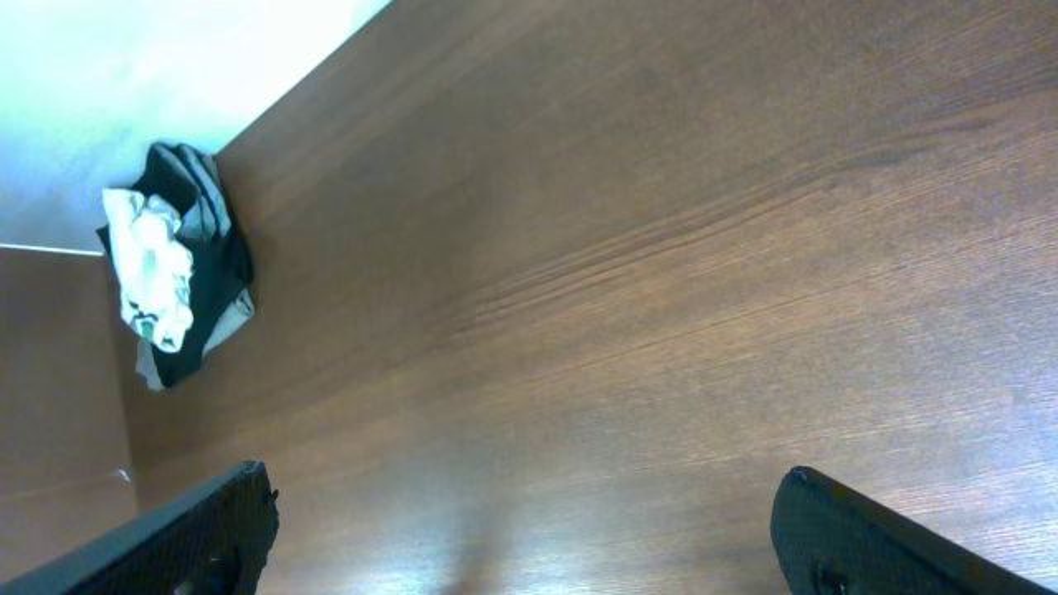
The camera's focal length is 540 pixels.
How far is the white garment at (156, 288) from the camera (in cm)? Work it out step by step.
True size: about 23.1 cm
Edge pixels: (142, 195), (166, 350)
Apparent size = sqrt((166 - 142)^2 + (350 - 195)^2) = 157 px
Distance from the camera = focal length * true size / apparent size = 540 * 23.1 / 157 = 79.5 cm
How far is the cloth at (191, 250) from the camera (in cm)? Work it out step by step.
True size: about 33.2 cm
Edge pixels: (188, 148), (196, 369)
Apparent size = sqrt((196 - 188)^2 + (369 - 148)^2) = 221 px
Distance from the camera = focal length * true size / apparent size = 540 * 33.2 / 221 = 81.1 cm
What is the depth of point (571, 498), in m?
0.506
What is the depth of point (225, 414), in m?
0.795
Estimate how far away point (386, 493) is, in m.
0.626
